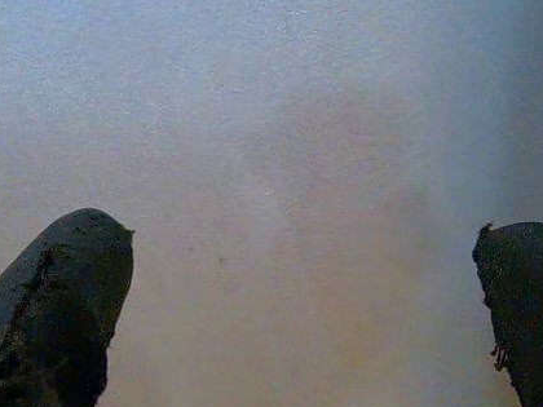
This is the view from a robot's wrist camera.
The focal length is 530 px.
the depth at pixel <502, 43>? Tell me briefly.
The distance between the lens and pixel <502, 43> is 22.9 cm.

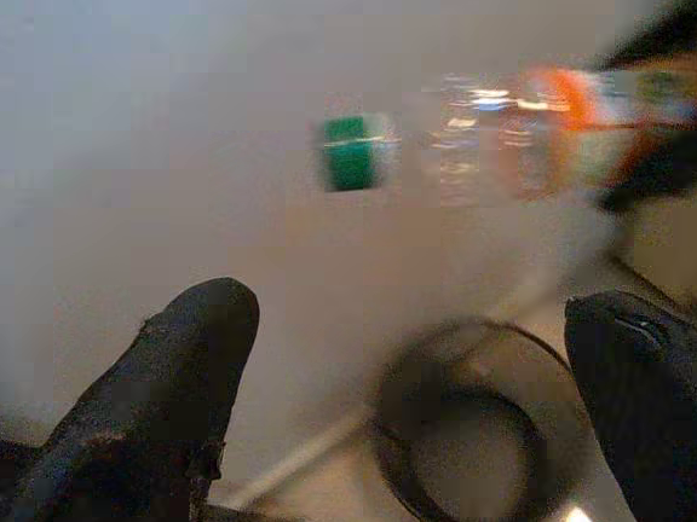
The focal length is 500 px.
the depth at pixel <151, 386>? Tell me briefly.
The distance between the lens and pixel <151, 386> is 6.4 cm.

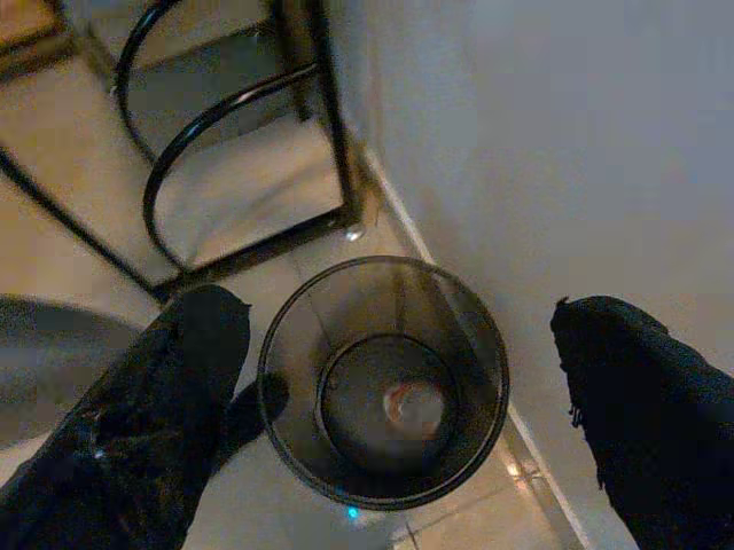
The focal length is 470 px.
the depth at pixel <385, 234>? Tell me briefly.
The distance between the lens and pixel <385, 234> is 82.6 cm.

